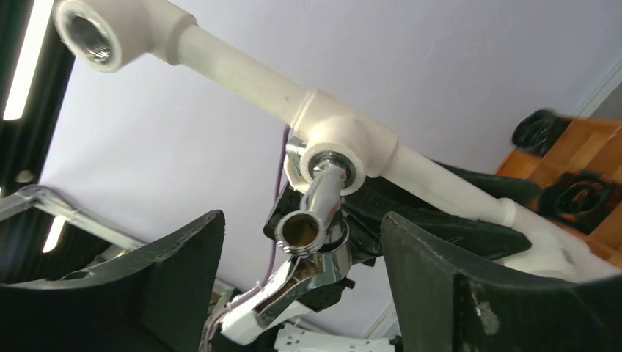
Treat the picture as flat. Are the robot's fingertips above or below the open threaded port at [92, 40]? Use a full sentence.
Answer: The robot's fingertips appear below the open threaded port at [92, 40] in the picture.
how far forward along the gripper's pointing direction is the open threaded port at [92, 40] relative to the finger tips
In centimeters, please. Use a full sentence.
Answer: In the pointing direction, the distance still to close between the jaws and the open threaded port at [92, 40] is 8.2 cm.
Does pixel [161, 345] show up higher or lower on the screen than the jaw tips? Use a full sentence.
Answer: In the image, pixel [161, 345] appears lower than the jaw tips.
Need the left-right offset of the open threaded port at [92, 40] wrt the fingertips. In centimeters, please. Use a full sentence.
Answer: For the fingers to line up with the open threaded port at [92, 40], the hand should shift 11.1 cm left.
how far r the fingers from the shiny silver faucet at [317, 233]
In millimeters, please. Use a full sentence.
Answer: The shiny silver faucet at [317, 233] lies roughly 18 mm from the fingertips.
